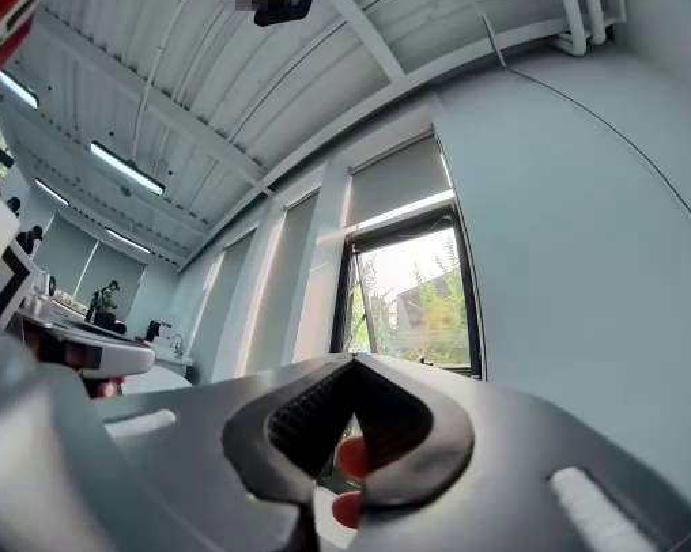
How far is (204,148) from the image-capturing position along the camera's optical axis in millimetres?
1601

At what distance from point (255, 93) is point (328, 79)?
639 millimetres

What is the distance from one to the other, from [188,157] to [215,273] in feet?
5.715

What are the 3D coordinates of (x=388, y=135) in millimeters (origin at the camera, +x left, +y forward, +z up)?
(-296, 1230, 979)

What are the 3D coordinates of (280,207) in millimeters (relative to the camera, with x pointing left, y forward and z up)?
(693, 2072, 721)

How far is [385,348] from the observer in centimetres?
123.4

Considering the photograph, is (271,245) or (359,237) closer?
(359,237)

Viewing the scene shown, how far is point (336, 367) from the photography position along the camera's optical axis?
97mm

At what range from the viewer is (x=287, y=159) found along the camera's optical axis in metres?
1.667

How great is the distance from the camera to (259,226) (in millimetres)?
2016

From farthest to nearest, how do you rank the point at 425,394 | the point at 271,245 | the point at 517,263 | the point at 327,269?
1. the point at 271,245
2. the point at 327,269
3. the point at 517,263
4. the point at 425,394

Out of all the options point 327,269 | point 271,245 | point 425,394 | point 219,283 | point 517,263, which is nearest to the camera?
point 425,394

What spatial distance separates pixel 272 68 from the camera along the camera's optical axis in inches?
42.22

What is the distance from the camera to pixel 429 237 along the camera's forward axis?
1129 millimetres

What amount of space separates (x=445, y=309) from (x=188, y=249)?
487.1 centimetres

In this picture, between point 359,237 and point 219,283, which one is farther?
point 219,283

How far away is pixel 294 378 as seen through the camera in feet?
0.275

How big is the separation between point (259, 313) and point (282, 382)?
5.677 ft

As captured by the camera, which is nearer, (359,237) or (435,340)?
(435,340)

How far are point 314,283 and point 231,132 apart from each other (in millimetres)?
1823

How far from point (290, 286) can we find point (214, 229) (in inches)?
93.15

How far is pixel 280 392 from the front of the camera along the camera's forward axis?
0.073 metres

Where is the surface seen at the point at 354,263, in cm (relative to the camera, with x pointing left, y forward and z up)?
(-5.7, 132.8, 8.2)
